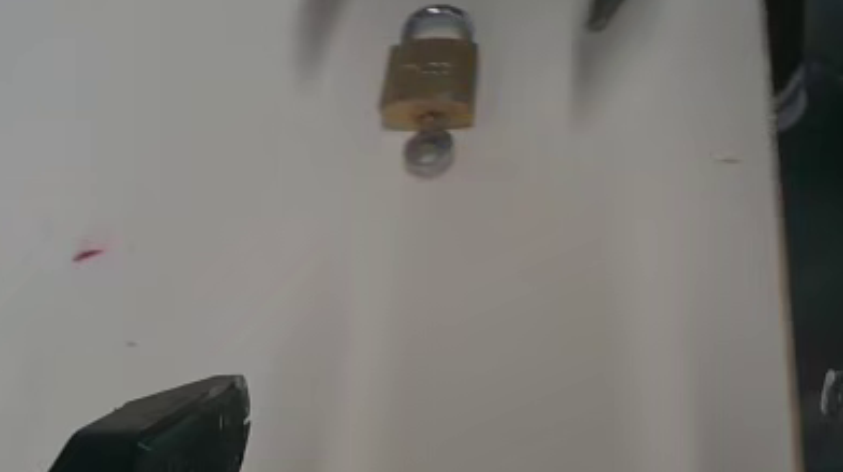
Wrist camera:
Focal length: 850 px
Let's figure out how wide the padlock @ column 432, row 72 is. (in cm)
2.2 centimeters
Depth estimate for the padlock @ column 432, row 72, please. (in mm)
198 millimeters
